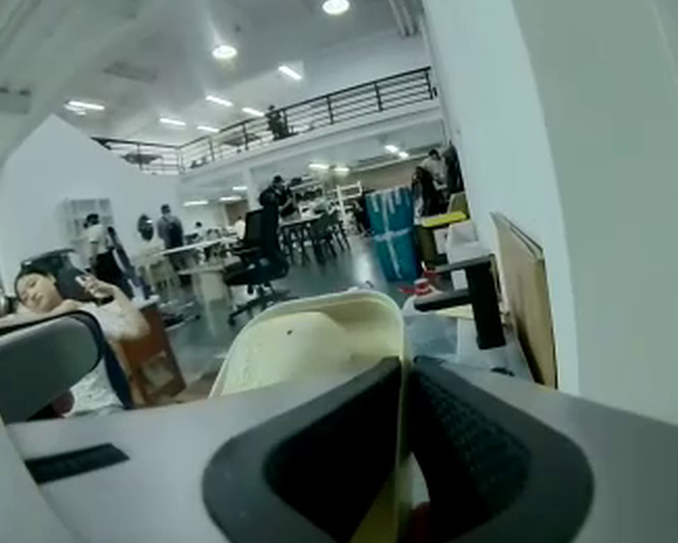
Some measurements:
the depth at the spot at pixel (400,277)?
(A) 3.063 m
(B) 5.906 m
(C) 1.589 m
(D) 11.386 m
(A)
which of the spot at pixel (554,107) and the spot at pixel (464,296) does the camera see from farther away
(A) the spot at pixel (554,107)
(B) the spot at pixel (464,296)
(B)
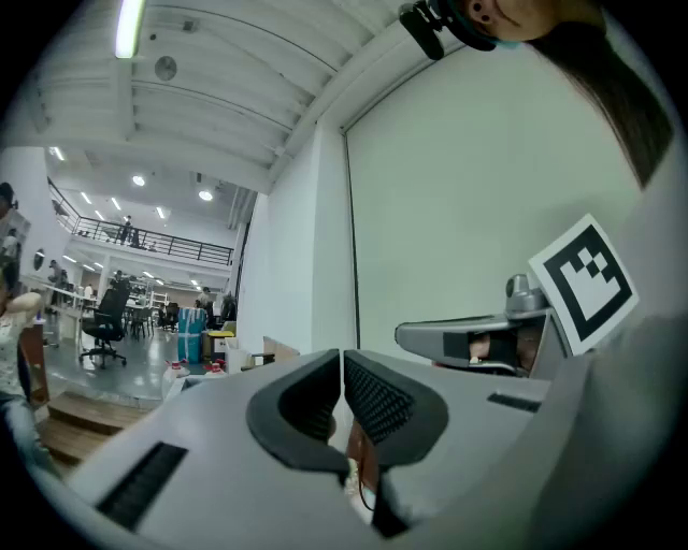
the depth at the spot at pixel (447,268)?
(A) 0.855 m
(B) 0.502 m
(B)
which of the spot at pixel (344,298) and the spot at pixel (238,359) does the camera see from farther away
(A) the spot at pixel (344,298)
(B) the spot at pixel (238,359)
(B)
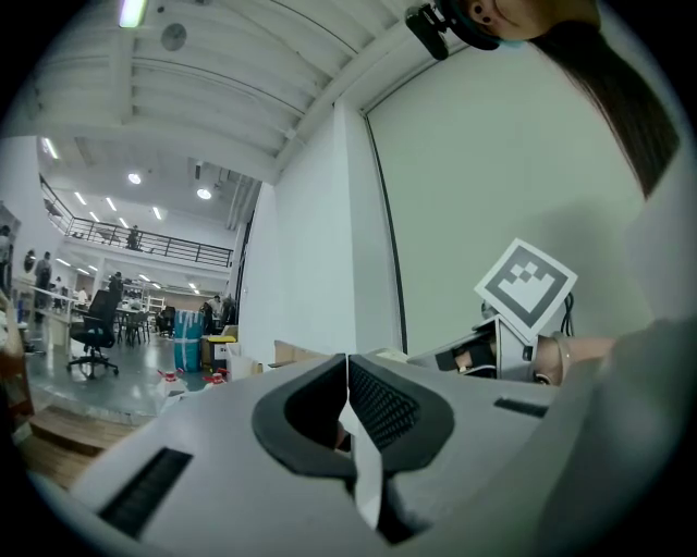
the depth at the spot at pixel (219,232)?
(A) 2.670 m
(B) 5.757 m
(B)
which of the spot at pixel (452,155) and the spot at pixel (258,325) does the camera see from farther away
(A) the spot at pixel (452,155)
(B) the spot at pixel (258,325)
(B)
